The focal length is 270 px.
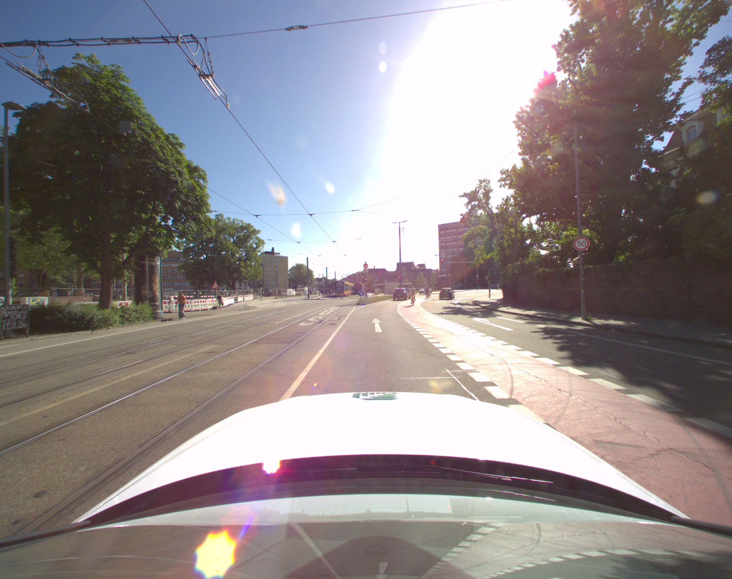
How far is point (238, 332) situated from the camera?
10063mm

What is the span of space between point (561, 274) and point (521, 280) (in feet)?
16.8

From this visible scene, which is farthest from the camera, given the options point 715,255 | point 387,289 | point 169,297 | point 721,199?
point 387,289

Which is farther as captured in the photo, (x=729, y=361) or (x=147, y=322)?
(x=147, y=322)

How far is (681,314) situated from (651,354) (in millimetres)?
6935

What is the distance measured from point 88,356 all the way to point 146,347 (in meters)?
1.22

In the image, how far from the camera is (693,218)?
9533 millimetres

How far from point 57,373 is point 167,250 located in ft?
50.6

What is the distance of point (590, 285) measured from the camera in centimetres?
1446

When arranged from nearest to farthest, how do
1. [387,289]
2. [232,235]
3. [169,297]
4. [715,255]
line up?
[715,255] → [169,297] → [387,289] → [232,235]

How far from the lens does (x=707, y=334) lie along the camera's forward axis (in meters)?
7.84

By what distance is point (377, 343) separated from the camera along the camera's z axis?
7.76m

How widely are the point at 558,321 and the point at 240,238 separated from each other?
7696cm

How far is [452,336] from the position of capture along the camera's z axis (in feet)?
28.9

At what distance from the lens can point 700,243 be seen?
9.25m

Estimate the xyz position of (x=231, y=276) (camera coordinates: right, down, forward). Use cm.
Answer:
(-3502, -294, 6849)

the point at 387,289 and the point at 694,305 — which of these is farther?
the point at 387,289

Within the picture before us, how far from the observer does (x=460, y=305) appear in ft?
83.5

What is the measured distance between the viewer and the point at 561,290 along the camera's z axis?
54.8 feet

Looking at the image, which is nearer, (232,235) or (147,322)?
(147,322)

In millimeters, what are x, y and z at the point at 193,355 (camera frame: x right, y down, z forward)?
(-4251, 1601, 6571)

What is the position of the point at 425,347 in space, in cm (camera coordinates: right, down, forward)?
(142, 155, 719)

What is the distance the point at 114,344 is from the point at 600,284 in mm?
20479
